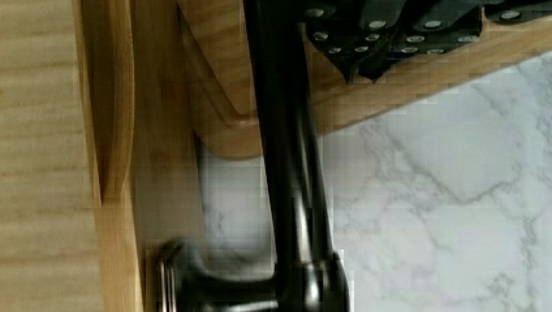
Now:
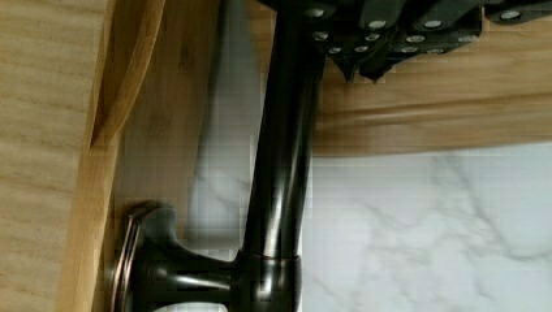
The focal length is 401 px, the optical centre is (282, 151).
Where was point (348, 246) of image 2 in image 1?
hidden
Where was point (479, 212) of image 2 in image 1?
[415, 167]
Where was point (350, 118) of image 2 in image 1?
hidden
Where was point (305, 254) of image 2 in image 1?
hidden
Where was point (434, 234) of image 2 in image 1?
[379, 202]
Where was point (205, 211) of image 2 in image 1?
hidden
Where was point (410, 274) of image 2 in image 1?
[367, 247]
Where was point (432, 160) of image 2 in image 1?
[359, 130]
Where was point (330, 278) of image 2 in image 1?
hidden
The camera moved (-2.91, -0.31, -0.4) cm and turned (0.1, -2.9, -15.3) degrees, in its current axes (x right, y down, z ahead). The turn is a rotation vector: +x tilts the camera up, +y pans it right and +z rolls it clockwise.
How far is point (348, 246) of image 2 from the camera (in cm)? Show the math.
In image 1: hidden, so can't triangulate
Depth ≈ 22.9 cm
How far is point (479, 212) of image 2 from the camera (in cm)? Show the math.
In image 1: (415, 167)
Lens distortion: small
With the camera's turn undone = (415, 167) rotated by (-0.1, 2.9, 15.3) degrees = (428, 206)
Disparity in x = 428 - 479 = -51 px
Pixels from centre = 428 - 282 = 146 px
Depth = (focal length × move right - pixels from centre × move ahead) / disparity = (401 × (-2.91) - 146 × (-0.4)) / (-51) = (-1166.91 - (-58.4)) / (-51) = -1108.51 / (-51) = 21.7 cm
